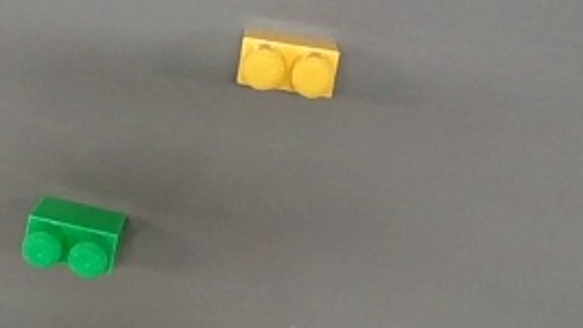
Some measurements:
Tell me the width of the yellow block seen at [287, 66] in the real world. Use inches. Side to side, the width of the yellow block seen at [287, 66] is about 1.4 in.
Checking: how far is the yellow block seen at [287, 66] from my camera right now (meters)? From the viewpoint of this photo, the yellow block seen at [287, 66] is 0.547 m away.
